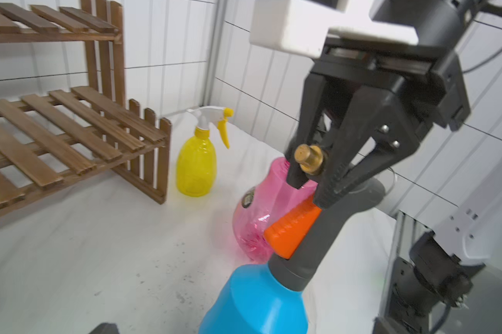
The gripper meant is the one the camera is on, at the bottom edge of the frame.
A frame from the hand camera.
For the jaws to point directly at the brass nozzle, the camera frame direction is up.
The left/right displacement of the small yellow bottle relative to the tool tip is 74 mm left.
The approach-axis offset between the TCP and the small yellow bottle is 410 mm.
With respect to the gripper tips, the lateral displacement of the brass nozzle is 53 mm right.
